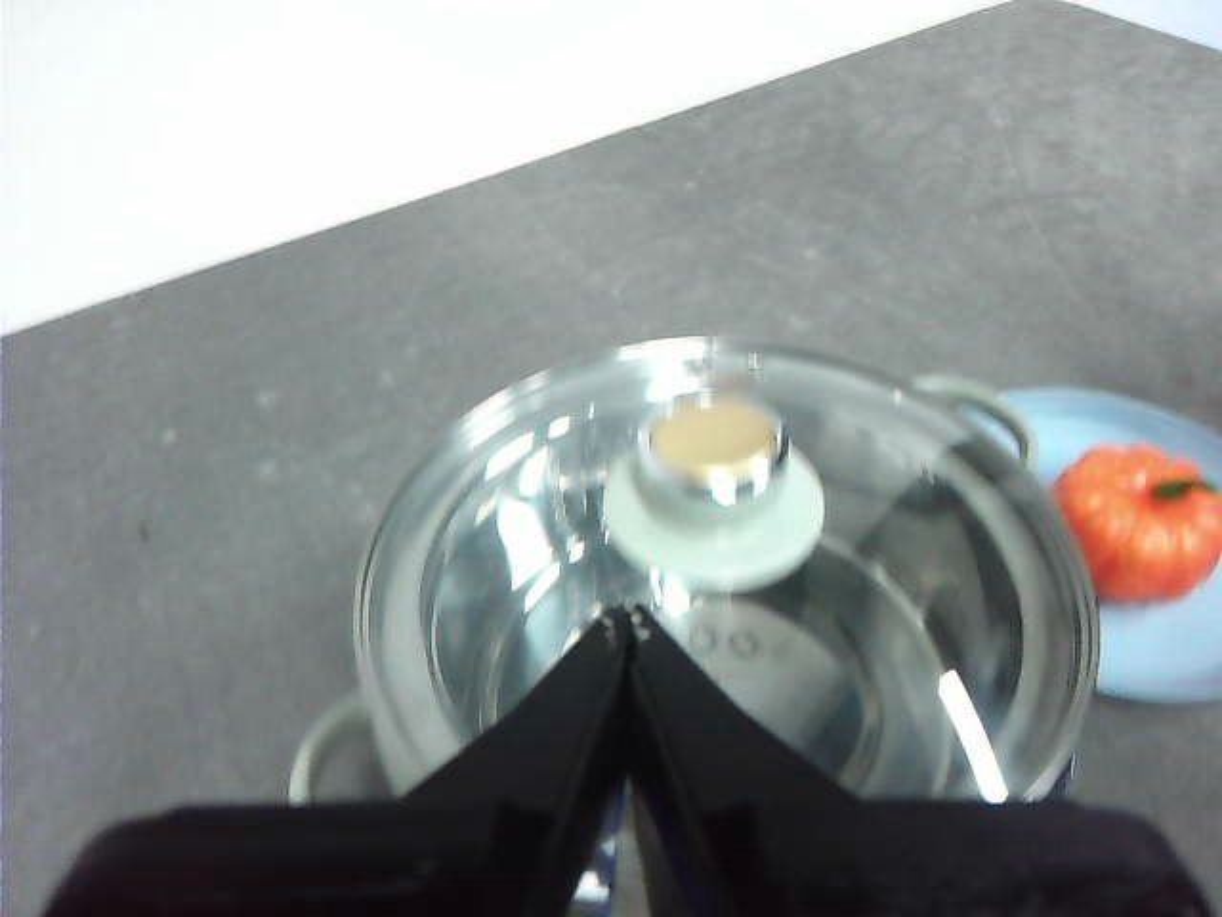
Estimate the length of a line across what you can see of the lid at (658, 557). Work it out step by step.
Actual size ≈ 24.7 cm
Edge pixels: (376, 538), (1088, 587)
Apparent size = √((1088 - 376)² + (587 - 538)²) = 714 px
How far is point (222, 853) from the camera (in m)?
0.05
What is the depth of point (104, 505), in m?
0.54
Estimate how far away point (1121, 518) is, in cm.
40.2
